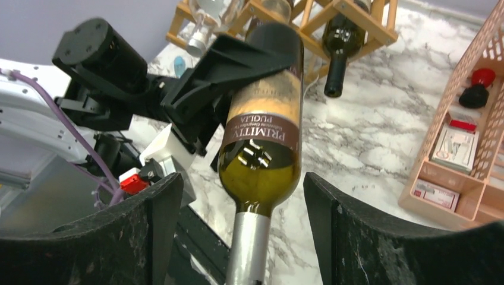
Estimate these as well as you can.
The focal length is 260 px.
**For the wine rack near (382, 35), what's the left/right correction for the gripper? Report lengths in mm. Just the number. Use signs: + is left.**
-218

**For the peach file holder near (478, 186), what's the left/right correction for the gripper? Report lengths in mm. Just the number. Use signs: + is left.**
-345

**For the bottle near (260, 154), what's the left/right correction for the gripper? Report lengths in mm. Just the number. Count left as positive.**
-11

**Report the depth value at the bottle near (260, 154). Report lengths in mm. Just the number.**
206

